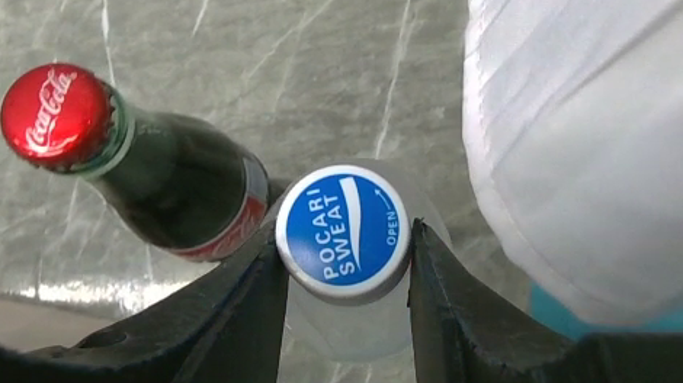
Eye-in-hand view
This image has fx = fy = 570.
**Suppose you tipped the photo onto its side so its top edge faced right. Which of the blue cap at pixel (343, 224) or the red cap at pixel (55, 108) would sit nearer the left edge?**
The blue cap.

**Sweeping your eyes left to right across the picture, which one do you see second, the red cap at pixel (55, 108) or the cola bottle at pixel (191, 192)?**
The cola bottle.

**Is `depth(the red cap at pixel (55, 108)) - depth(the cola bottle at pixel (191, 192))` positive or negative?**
Negative.

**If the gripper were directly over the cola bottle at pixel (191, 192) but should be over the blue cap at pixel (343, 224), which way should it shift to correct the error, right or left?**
Right.

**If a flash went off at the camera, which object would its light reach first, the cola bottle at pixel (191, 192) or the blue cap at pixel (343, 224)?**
The blue cap.

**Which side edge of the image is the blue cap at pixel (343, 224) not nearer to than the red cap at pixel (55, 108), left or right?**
Left.

